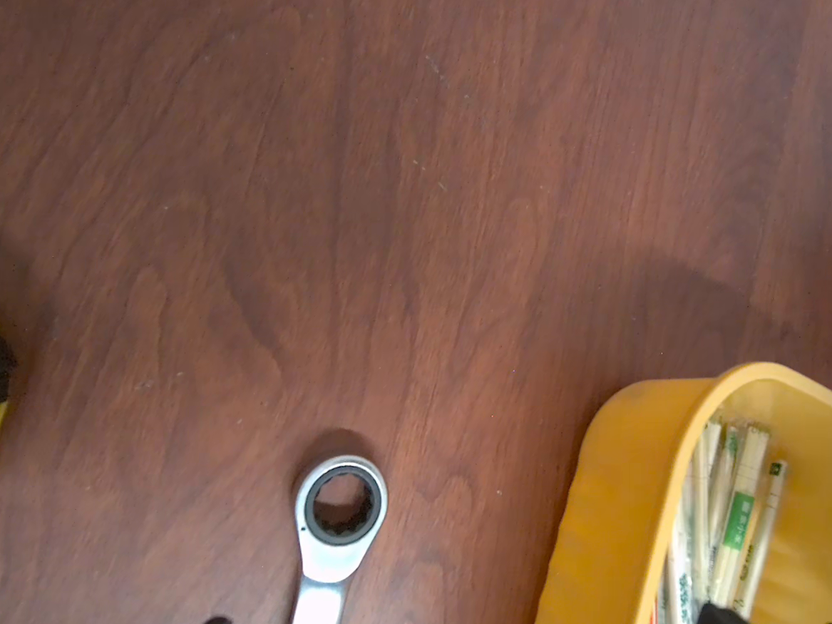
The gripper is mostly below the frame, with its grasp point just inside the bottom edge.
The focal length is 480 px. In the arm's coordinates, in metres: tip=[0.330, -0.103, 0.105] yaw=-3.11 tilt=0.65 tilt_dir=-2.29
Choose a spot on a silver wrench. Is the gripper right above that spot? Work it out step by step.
Silver wrench: pixel (331, 549)
Spot straight below the gripper: (372, 501)
Offset right in the image ~ -0.014 m
Offset up in the image ~ -0.013 m
Image right, in the arm's axes = (cos(yaw), sin(yaw)) = (cos(-3.11), sin(-3.11)) = (-1.000, -0.032)
Image up, in the arm's axes = (-sin(yaw), cos(yaw)) = (0.032, -1.000)
Move = offset right * image right + offset up * image up = -0.014 * (-1.000, -0.032) + (-0.013) * (0.032, -1.000) = (0.014, 0.013) m
Target = tip + move = (0.330, -0.103) + (0.014, 0.013) = (0.344, -0.090) m
Distance to move = sqrt(0.014**2 + 0.013**2) = 0.019 m
Lined up (within 0.02 m)? 0.019 < 0.02, so yes
